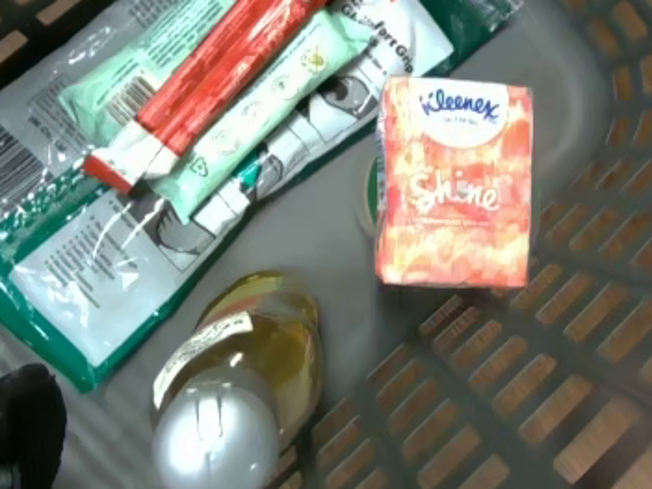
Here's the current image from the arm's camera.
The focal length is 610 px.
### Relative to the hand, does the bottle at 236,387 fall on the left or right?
To grasp the bottle at 236,387, the jaws have to slide left.

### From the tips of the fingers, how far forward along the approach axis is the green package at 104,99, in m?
Projected onto the approach axis, the distance from the fingertips to the green package at 104,99 comes to 0.189 metres.

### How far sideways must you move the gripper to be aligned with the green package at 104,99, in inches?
The lateral move that lines the hand up with the green package at 104,99 is 4.8 inches to the left.

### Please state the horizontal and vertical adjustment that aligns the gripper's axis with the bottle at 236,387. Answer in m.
To center the bottle at 236,387 on the tool axis, the gripper moves 0.035 metres to the left and 0.043 metres down.

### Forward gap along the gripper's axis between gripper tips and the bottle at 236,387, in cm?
For the fingertips to be even with the bottle at 236,387, the arm must advance 4.5 centimetres.

